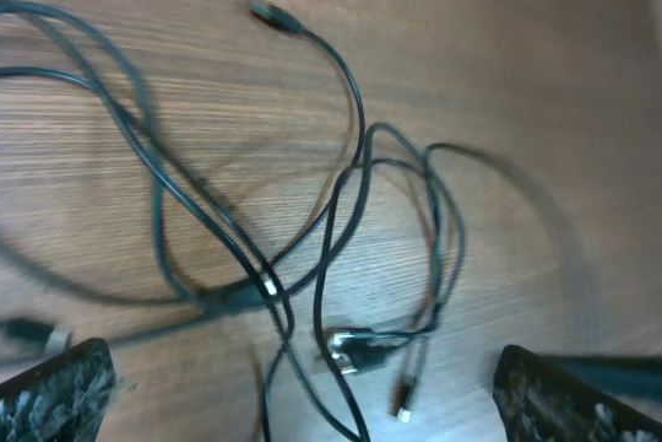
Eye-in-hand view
is the small plug at [271, 19] on the gripper's right side
Reply YES or NO.
NO
According to the camera on the gripper, do we move up or down to point at the small plug at [271, 19]?
Up
